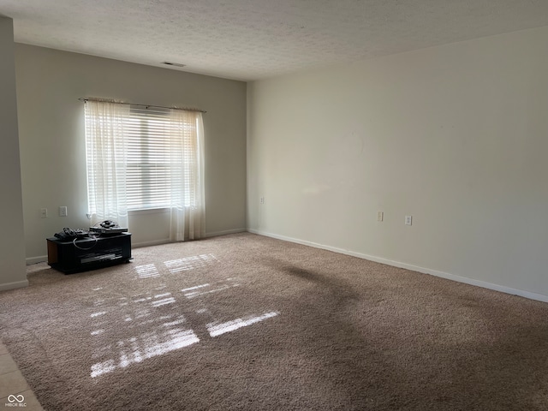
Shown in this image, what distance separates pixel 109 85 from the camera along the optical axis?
521cm

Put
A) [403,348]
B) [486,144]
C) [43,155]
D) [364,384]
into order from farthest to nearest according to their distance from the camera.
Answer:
[43,155] > [486,144] > [403,348] > [364,384]

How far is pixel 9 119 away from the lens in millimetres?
3672

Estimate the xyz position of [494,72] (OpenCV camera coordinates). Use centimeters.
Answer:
(213, -129, 384)

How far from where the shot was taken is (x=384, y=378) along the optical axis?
234 cm

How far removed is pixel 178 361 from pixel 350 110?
3.80 metres

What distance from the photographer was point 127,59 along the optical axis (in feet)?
17.0

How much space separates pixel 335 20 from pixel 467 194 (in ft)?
7.22

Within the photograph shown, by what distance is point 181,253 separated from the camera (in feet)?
17.3

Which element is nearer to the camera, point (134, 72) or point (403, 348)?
point (403, 348)

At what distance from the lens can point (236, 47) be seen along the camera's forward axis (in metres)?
4.45

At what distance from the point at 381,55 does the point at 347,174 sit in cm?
150

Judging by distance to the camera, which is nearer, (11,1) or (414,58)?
(11,1)

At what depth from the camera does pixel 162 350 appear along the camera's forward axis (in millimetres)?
2658

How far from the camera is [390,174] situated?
15.7ft

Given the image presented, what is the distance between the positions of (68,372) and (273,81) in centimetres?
496

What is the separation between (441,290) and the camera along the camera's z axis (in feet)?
12.8

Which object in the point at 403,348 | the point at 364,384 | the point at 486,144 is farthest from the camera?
the point at 486,144

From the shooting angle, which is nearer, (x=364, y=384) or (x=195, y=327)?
(x=364, y=384)

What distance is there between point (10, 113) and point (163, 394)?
3.03 m

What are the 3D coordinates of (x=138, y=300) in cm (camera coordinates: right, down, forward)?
(-122, 86, 357)

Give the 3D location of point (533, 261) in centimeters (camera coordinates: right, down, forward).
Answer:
(242, 52, 371)

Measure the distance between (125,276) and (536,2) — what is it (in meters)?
4.43
